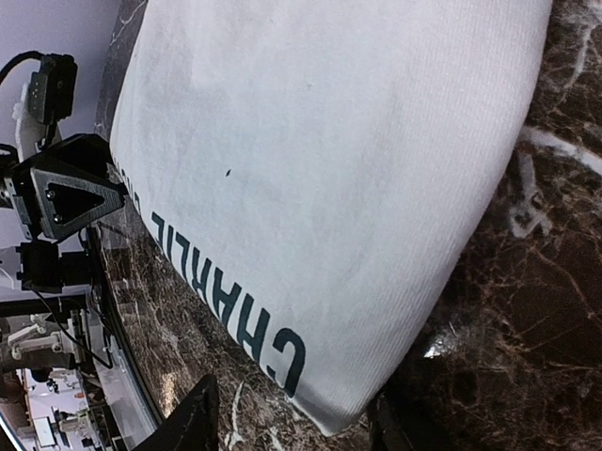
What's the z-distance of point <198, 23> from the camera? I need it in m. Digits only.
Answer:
0.13
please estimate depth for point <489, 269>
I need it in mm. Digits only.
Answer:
69
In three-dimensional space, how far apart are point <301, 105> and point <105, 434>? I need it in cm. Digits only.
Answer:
360
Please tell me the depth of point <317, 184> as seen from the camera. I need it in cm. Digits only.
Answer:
9
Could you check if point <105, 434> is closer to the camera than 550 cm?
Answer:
yes
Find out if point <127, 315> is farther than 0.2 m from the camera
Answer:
yes
